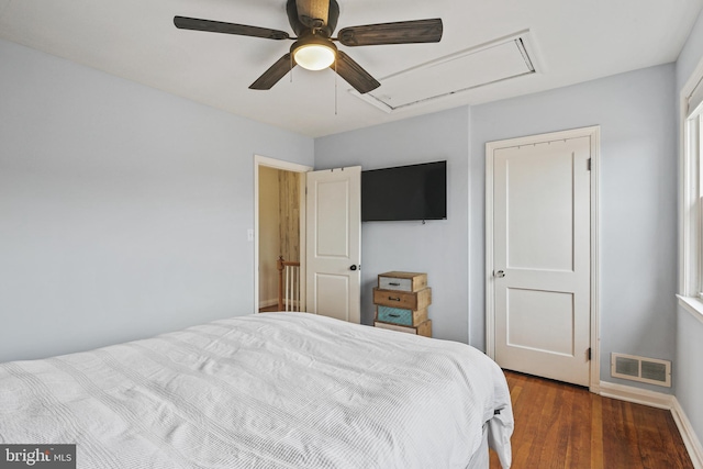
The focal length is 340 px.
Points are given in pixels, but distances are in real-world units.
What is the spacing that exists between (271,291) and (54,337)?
3.74 meters

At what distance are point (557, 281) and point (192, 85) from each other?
3411 mm

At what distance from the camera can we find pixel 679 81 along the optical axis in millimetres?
2312

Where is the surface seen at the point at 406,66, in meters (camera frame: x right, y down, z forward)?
(0.41, -1.23, 2.49)

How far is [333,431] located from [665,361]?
2.78 m

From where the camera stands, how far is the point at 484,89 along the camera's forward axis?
9.46 ft

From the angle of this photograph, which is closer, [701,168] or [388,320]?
[701,168]

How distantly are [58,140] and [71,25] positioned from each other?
75 centimetres

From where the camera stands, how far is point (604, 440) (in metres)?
2.09

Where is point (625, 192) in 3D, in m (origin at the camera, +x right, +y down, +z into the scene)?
(2.08, -0.32, 2.59)

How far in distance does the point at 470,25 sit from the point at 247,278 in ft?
9.46

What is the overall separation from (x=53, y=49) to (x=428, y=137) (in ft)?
9.93

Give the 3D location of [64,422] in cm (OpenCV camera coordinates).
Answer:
(-88, 58, 104)

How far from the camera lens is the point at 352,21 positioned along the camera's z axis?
1950 millimetres

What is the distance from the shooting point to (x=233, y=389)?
1271mm

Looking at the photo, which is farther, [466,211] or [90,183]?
[466,211]

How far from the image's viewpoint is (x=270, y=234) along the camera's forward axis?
237 inches

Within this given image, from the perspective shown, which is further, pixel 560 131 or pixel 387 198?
pixel 387 198

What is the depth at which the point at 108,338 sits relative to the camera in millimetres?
2520

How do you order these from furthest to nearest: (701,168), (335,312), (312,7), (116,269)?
(335,312) > (116,269) > (701,168) > (312,7)

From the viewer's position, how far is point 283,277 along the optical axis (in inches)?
228

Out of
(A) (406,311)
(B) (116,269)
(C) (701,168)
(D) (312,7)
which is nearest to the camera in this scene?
(D) (312,7)

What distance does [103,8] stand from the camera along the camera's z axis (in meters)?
1.82
